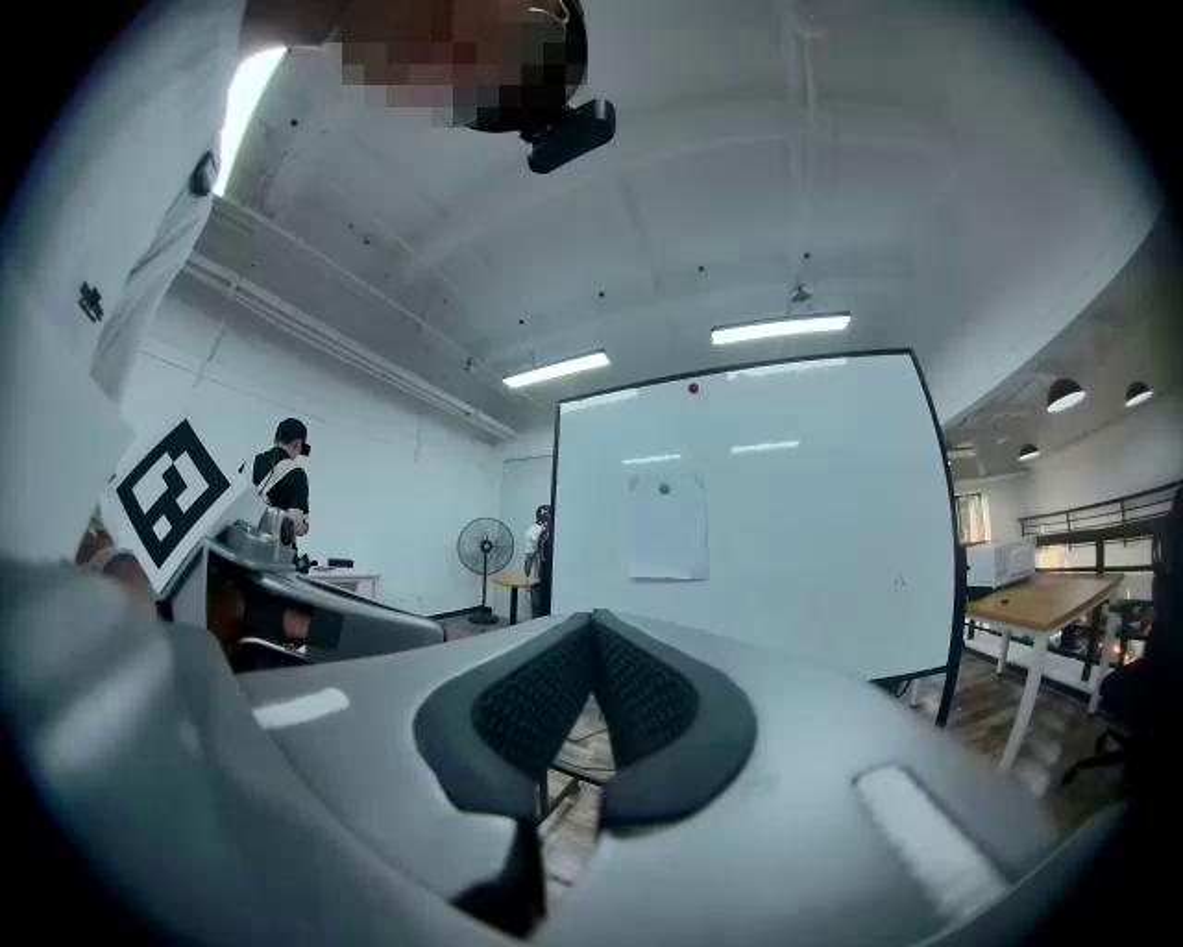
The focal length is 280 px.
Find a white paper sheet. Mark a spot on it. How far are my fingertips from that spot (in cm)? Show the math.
Where the fingertips would meet: at (574, 601), depth ≈ 10.7 cm
White paper sheet: at (668, 502), depth ≈ 73.7 cm
Ahead = object depth - fingertip depth = 73.7 - 10.7 = 63.0 cm
Right of the fingertips ≈ 21.3 cm
Down from the fingertips ≈ 3.4 cm
Straight-line distance = sqrt(ahead^2 + right^2 + down^2) = sqrt(63.0^2 + 21.3^2 + 3.4^2) = 66.6 cm
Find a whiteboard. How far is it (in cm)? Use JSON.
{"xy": [816, 459], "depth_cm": 58.9}
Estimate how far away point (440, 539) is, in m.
3.229
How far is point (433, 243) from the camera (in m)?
1.970
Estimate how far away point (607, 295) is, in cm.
271.4
